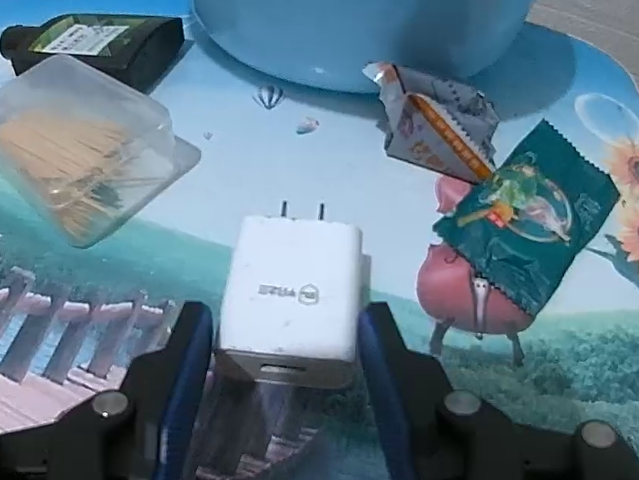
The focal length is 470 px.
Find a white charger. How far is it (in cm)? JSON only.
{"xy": [289, 319], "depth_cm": 12.0}
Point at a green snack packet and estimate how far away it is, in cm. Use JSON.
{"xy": [519, 225], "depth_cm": 15.9}
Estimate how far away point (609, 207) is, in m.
0.17
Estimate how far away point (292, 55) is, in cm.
20.3
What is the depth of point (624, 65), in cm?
67.2
